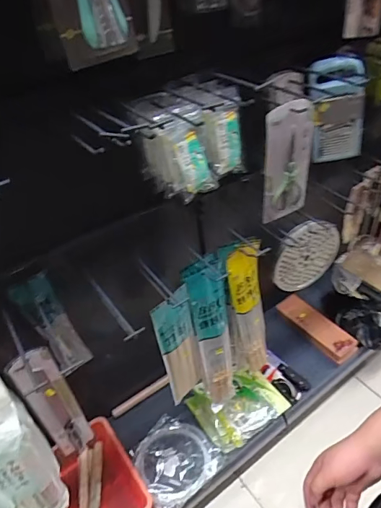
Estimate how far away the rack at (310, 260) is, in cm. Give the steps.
Opposite edges: (304, 221), (304, 288)
Real size ≈ 18.8 cm
Size in the image = 288 − 221 = 67 px
Focal length ≈ 400 px
Depth = focal length × real size ÷ size in the image = 400 × 18.8 ÷ 67 = 112.2 cm
